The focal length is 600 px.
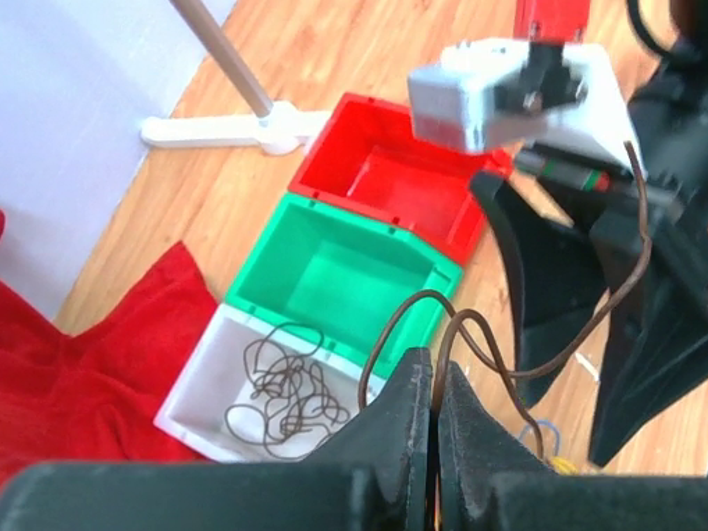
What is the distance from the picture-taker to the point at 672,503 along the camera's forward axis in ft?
0.101

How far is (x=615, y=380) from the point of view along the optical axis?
0.728 feet

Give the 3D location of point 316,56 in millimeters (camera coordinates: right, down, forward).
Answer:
(-43, -258, 766)

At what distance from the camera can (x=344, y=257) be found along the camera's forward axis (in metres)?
0.628

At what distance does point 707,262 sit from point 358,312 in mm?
406

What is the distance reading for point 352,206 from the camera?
55.1 centimetres

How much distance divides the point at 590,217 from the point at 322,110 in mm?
546

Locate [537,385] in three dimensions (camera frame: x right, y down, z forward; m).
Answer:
(0.091, 0.060, 0.287)

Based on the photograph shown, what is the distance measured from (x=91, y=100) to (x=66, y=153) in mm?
67

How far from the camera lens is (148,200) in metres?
0.773

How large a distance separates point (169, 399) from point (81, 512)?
1.777 feet

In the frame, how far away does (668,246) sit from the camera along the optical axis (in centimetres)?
18.9

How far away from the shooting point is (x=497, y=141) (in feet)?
0.622

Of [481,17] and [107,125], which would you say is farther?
[107,125]

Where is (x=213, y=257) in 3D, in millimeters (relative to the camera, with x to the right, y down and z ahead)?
(-153, -8, 698)

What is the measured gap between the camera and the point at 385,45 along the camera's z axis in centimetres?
73.1

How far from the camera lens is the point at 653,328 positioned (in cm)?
21.4

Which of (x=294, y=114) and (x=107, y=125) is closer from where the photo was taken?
(x=294, y=114)

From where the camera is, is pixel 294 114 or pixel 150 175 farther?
pixel 150 175

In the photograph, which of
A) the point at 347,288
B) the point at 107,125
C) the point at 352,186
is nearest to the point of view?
the point at 347,288

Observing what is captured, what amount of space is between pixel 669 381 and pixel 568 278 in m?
0.064

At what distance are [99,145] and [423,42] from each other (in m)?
0.398

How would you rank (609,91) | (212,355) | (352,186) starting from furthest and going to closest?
(352,186)
(212,355)
(609,91)
